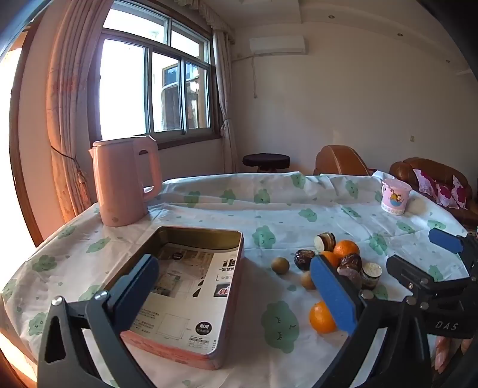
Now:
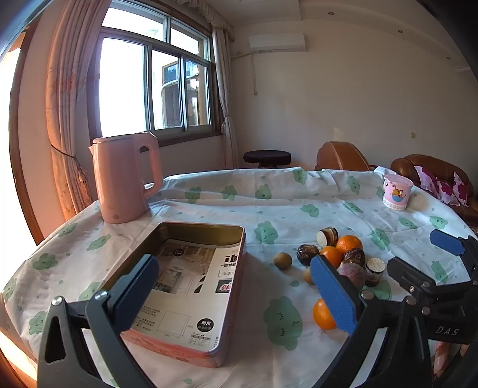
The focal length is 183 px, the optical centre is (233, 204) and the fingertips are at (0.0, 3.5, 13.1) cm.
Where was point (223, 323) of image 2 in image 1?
[221, 327]
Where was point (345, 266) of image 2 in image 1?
[342, 270]
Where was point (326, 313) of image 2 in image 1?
[324, 316]
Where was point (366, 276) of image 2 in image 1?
[362, 281]
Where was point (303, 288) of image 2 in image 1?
[301, 292]
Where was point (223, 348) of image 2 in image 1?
[221, 351]
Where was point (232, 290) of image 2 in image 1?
[230, 294]
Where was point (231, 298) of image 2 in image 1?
[229, 302]
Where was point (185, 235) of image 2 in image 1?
[184, 239]
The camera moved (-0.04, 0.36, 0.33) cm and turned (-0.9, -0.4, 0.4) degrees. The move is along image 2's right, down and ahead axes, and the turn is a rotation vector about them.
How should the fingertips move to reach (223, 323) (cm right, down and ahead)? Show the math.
In image 1: (221, 327)
Lens distortion: too large to triangulate
Depth by eye ≈ 12.8 cm
Right of the camera ≈ -0.9 cm
Down from the camera ≈ 9.9 cm
Offset = (right, down, depth) − fingertips = (-0.9, 9.9, 12.8) − (0.0, 3.5, 13.1) = (-0.9, 6.4, -0.3) cm
Between the fingers? no
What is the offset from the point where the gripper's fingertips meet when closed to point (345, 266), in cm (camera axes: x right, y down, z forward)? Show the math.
In image 1: (342, 270)
Lens distortion: too large to triangulate
Depth by eye ≈ 17.9 cm
Right of the camera ≈ 13.3 cm
Down from the camera ≈ 7.3 cm
Offset = (right, down, depth) − fingertips = (13.3, 7.3, 17.9) − (0.0, 3.5, 13.1) = (13.3, 3.8, 4.8) cm
Between the fingers? no
